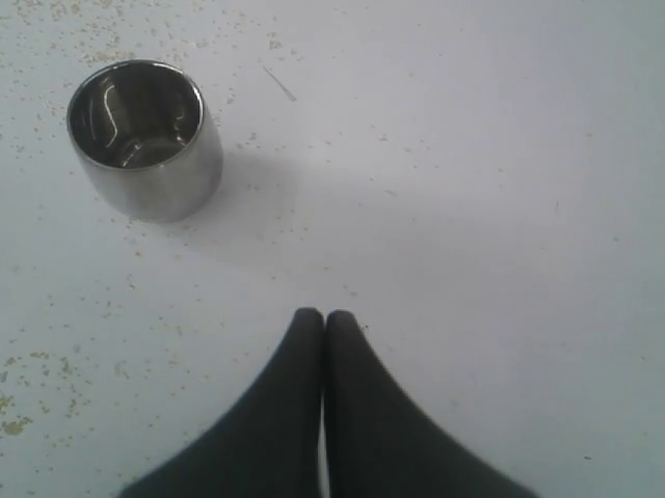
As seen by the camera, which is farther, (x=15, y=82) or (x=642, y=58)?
(x=642, y=58)

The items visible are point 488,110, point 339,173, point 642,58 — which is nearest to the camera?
point 339,173

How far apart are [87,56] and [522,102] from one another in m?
0.330

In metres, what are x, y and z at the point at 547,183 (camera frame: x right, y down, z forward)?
(0.152, -0.032, 0.364)

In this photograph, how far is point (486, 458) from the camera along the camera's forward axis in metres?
0.285

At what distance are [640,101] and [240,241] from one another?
32.5 centimetres

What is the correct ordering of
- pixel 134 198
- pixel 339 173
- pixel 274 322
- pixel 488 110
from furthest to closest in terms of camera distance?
pixel 488 110
pixel 339 173
pixel 274 322
pixel 134 198

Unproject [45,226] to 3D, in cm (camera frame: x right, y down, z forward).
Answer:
(-18.1, -0.1, 32.6)

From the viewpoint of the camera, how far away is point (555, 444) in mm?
290

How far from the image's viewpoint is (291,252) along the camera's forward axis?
1.082 ft

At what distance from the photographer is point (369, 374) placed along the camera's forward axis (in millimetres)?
90

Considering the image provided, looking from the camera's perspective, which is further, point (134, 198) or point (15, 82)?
point (15, 82)

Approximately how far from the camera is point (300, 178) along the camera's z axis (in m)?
0.354

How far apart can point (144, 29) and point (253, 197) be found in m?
0.173

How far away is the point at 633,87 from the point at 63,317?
439mm

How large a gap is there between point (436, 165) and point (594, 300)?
0.134 m

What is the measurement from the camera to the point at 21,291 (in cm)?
30.7

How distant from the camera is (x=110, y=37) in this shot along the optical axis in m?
0.398

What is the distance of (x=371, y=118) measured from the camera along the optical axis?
37.9 centimetres

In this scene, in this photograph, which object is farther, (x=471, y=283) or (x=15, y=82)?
(x=15, y=82)

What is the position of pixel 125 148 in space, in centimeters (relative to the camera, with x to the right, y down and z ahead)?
(-13.0, -5.0, 32.3)

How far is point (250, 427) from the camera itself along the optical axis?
74mm

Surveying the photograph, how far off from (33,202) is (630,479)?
1.282ft
